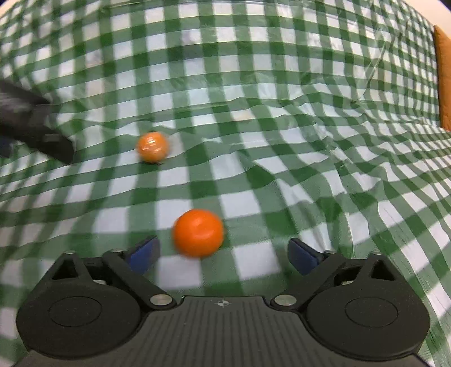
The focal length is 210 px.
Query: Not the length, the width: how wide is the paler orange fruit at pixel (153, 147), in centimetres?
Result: 4.0
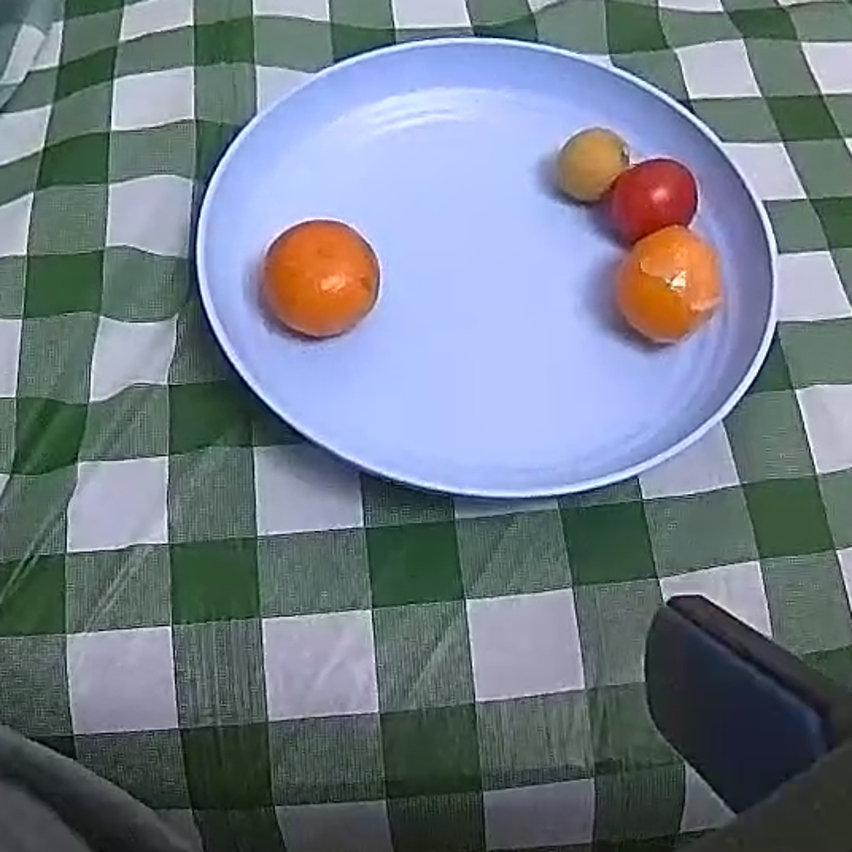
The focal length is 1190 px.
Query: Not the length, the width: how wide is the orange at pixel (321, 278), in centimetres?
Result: 4.0
